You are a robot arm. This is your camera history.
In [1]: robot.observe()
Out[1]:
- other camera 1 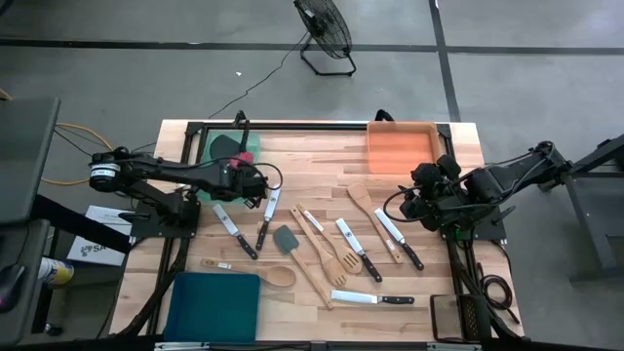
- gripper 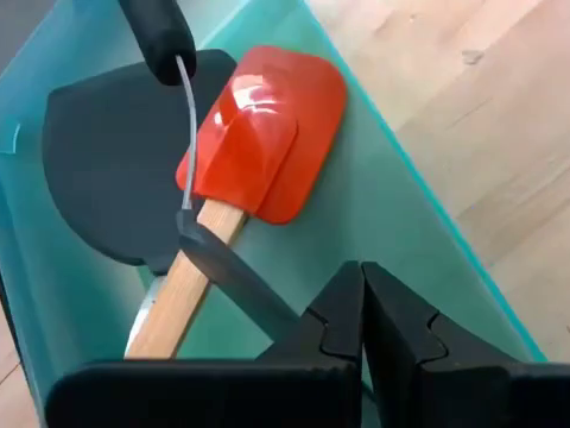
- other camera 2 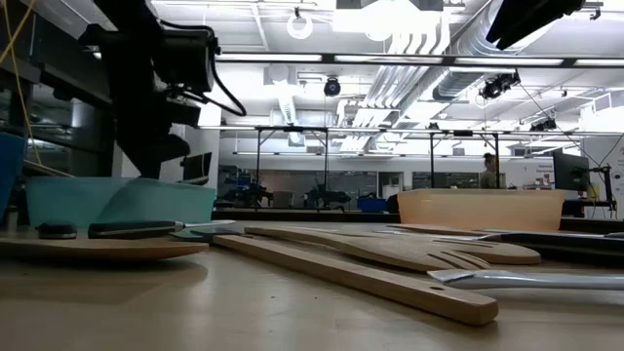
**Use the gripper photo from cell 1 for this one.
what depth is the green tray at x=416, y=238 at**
The depth is 159 millimetres.

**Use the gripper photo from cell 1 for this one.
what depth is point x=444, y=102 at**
156 millimetres or so.

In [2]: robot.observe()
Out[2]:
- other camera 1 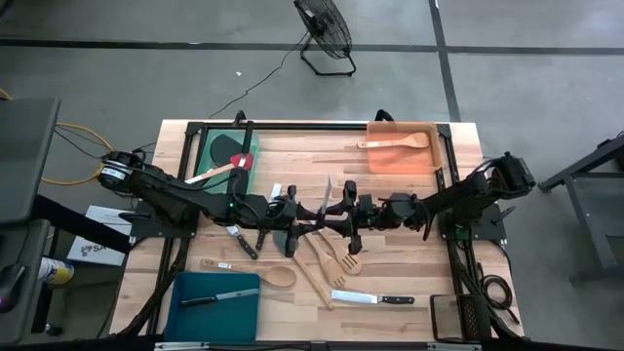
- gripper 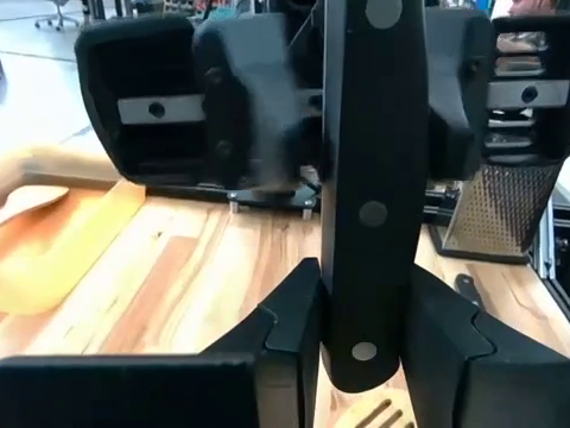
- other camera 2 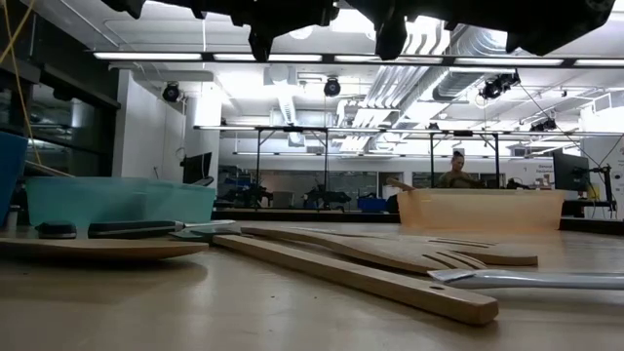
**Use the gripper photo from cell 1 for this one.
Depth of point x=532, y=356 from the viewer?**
Its depth is about 133 millimetres.

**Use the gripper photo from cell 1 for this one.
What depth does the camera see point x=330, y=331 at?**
65 millimetres.

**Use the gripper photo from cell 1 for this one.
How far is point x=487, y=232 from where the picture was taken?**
Estimated at 145 millimetres.

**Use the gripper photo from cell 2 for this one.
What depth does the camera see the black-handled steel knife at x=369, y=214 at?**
Around 81 millimetres.

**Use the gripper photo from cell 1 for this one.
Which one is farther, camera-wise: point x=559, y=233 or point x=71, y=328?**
Point x=71, y=328 is more distant.

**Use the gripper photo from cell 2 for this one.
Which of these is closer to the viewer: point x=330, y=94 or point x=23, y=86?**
I'd say point x=330, y=94.

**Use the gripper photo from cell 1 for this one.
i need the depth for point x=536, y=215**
Somewhere near 137 millimetres.

